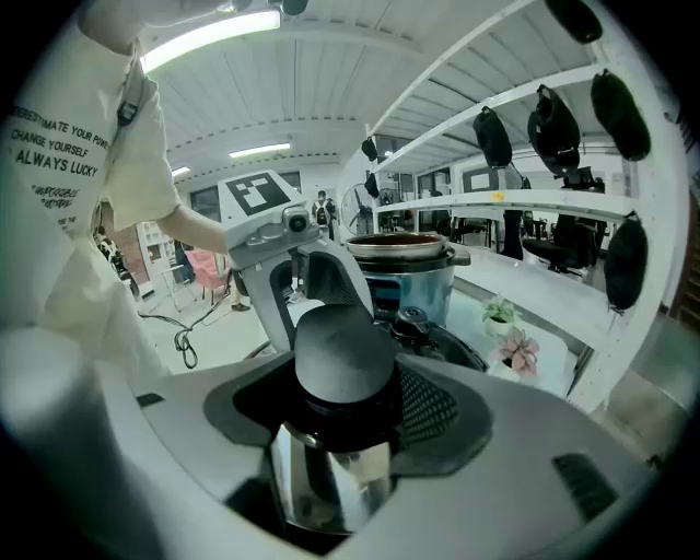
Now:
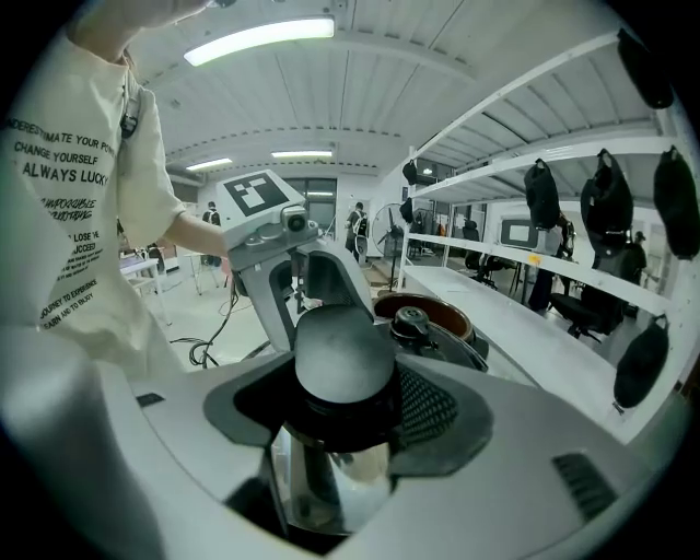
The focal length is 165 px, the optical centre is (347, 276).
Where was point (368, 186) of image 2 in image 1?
[331, 174]
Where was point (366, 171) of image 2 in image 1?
[328, 159]
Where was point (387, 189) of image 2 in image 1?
[351, 174]
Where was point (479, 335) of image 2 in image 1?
[461, 282]
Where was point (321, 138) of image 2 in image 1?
[277, 132]
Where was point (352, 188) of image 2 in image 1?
[316, 179]
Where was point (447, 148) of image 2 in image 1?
[402, 120]
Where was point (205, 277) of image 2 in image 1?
[181, 294]
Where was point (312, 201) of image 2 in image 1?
hidden
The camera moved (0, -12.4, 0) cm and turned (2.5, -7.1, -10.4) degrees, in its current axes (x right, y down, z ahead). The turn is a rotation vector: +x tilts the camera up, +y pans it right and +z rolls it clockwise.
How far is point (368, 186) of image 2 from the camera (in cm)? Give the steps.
In image 1: (331, 174)
Lens distortion: too large to triangulate
Depth ≈ 449.4 cm
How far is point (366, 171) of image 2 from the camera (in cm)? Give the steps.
In image 1: (328, 159)
Lens distortion: too large to triangulate
Depth ≈ 435.6 cm
